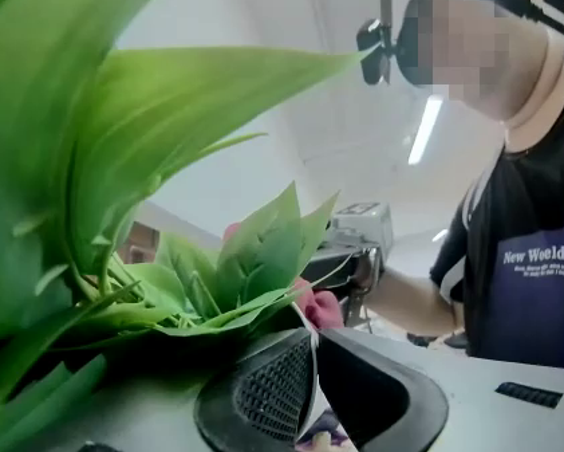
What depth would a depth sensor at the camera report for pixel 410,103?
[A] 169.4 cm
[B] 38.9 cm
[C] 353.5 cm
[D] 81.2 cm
[A] 169.4 cm
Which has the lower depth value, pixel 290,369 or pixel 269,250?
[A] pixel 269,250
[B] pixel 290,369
[B] pixel 290,369
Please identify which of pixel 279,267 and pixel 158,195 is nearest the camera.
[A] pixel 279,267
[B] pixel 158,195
[A] pixel 279,267
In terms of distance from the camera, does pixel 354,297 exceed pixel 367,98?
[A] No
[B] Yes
[A] No
